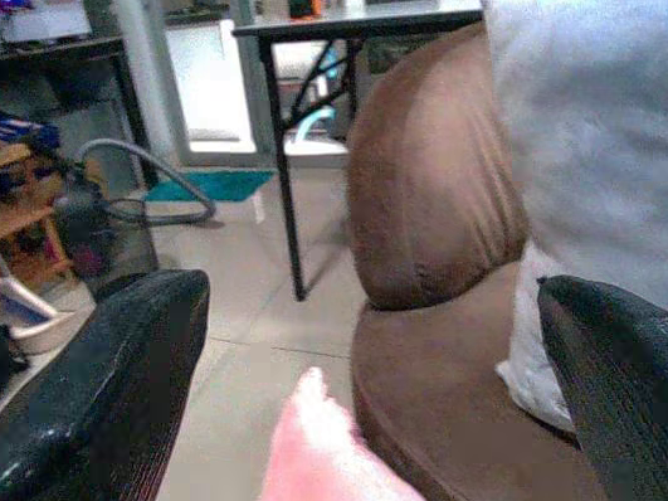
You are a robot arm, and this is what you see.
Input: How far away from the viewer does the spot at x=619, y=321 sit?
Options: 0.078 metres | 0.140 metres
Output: 0.078 metres
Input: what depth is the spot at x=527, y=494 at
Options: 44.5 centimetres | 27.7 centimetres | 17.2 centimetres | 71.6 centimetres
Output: 44.5 centimetres
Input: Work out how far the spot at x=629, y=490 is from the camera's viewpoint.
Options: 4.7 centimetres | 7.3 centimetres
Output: 7.3 centimetres
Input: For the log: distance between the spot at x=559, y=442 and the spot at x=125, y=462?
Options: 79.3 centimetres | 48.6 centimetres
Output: 48.6 centimetres
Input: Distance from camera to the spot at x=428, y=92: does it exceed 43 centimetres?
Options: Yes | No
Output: Yes
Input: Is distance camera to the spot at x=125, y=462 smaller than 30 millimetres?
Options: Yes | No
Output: No
